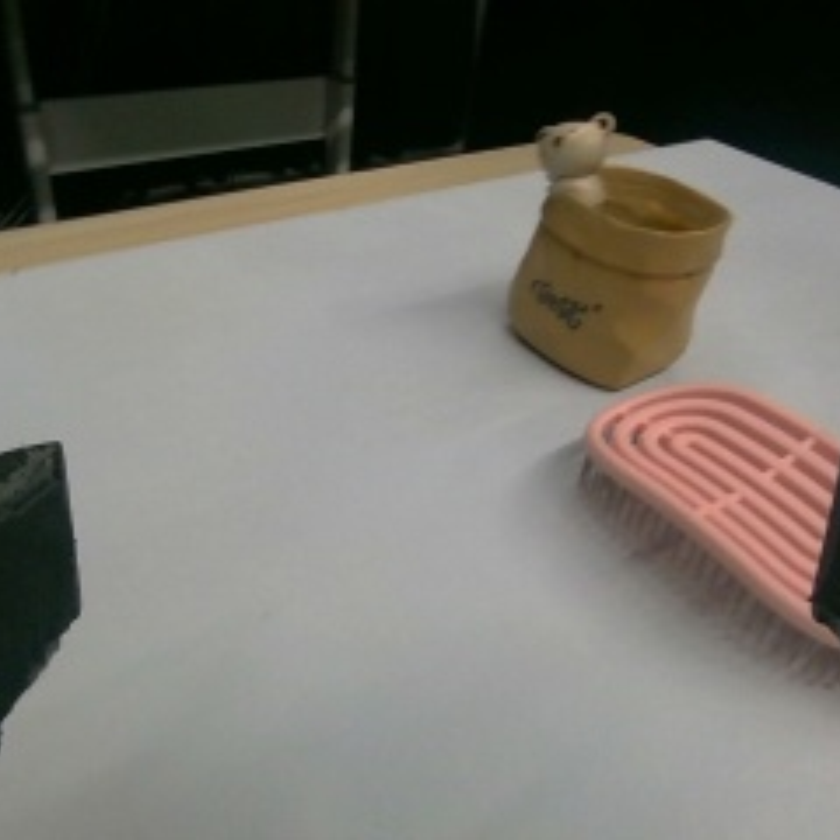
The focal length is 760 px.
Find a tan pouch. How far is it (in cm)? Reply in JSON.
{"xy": [621, 253], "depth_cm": 30.7}
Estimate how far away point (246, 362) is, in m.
0.340
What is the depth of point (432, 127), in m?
2.139
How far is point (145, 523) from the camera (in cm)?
25.9
